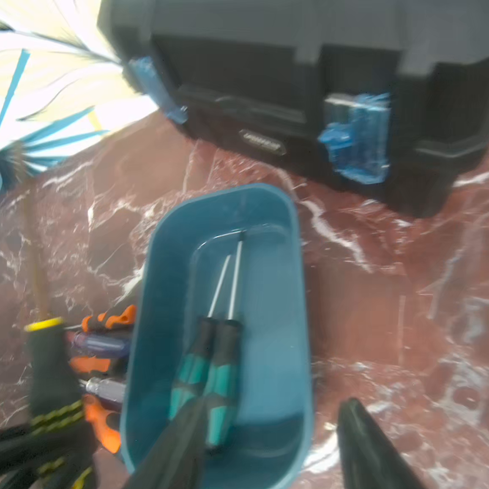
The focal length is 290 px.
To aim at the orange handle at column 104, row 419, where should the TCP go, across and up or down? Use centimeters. 17.3 cm to the left; 18.9 cm down
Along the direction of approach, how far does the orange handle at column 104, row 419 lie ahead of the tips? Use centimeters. 12.5 cm
